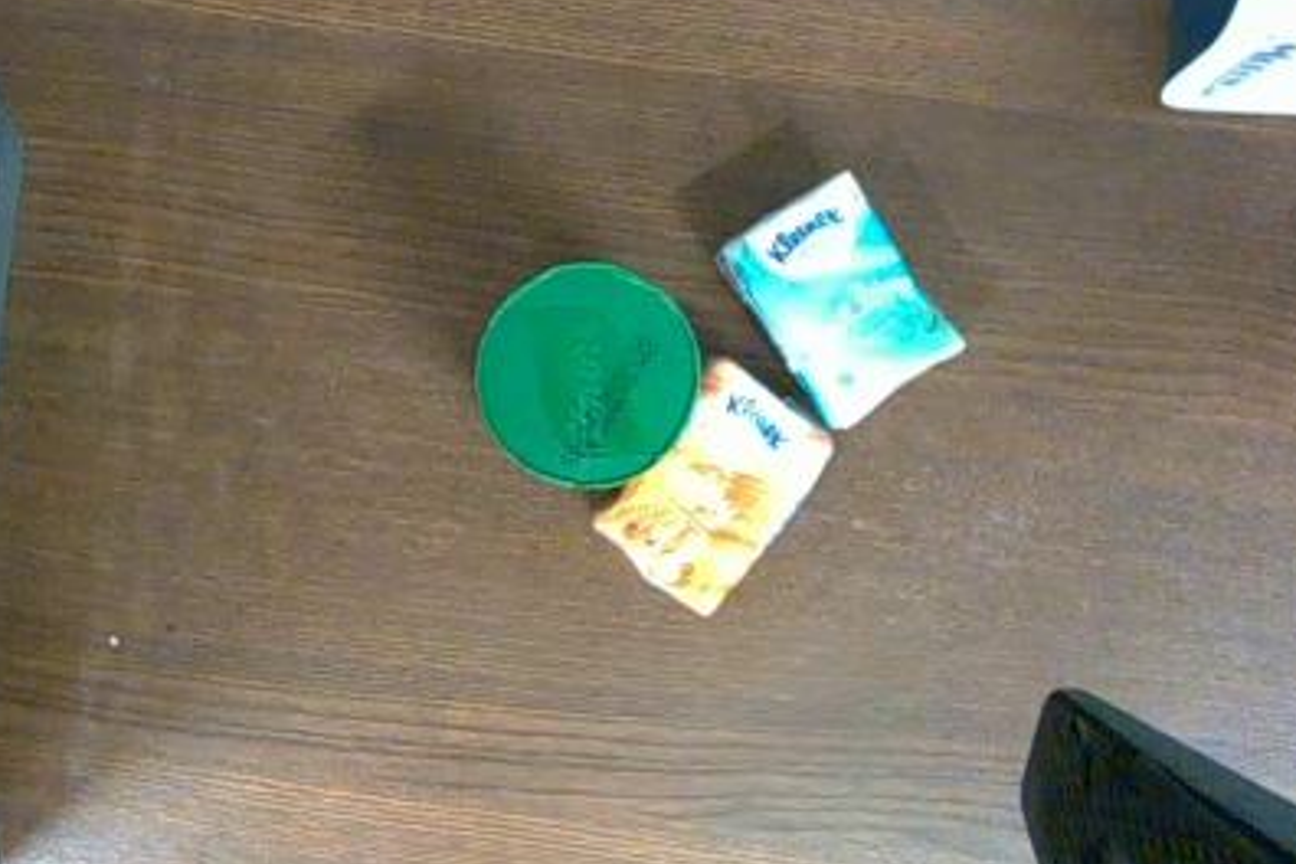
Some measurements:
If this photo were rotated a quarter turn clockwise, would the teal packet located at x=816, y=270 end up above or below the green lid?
Below

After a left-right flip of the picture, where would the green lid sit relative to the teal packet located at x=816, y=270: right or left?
Right

